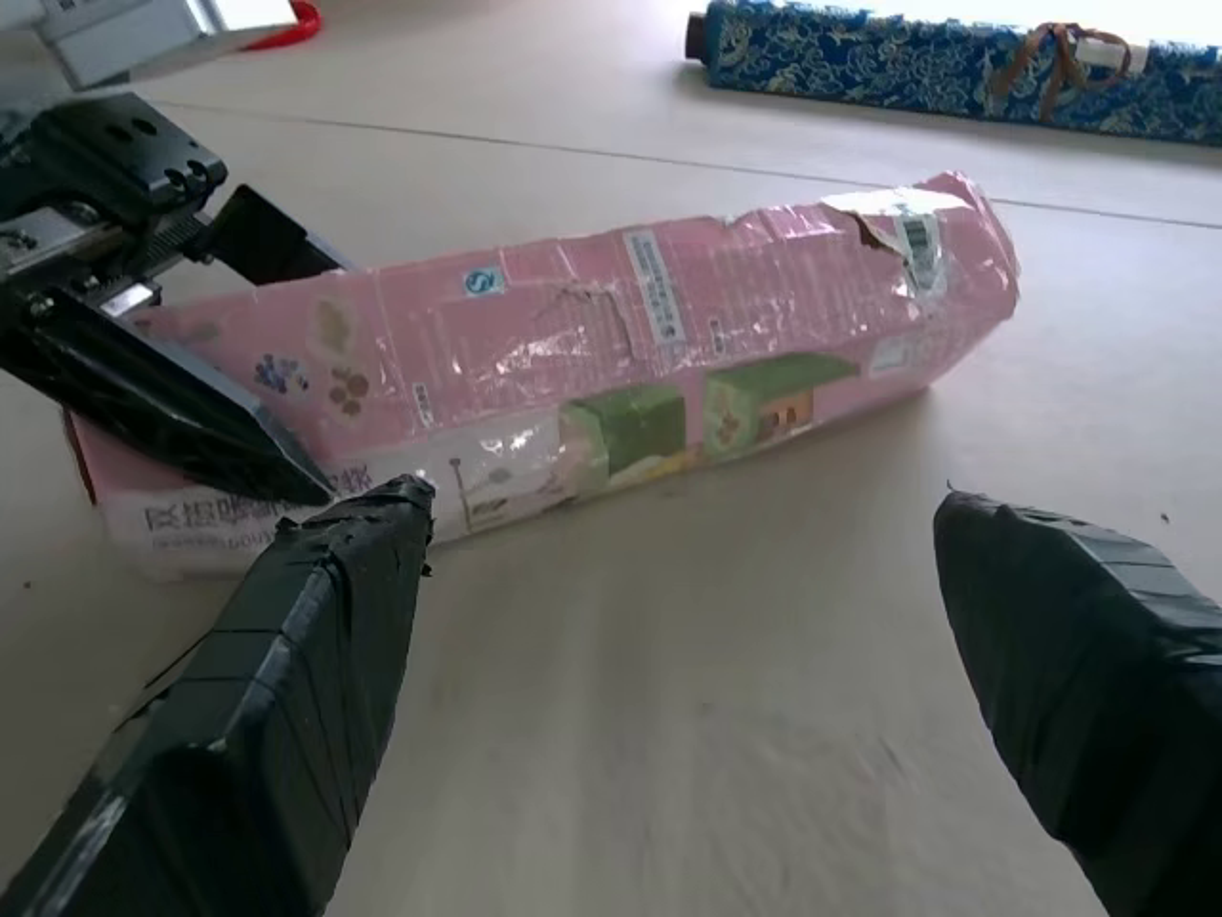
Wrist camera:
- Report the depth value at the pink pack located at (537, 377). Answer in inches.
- Approximately 7.8 in.
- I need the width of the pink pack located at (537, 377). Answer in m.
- 0.071 m
